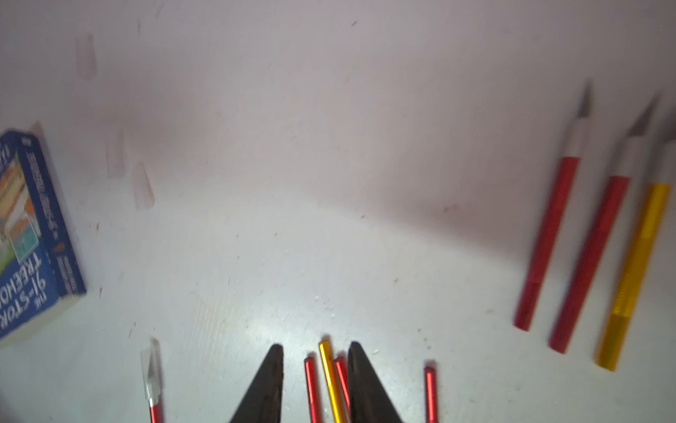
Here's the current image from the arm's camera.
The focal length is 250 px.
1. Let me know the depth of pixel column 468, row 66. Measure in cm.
17.3 cm
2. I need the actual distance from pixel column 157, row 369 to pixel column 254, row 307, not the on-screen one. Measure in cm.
12.6 cm
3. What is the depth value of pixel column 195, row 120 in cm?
22.4 cm
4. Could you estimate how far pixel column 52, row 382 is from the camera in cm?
26.7 cm
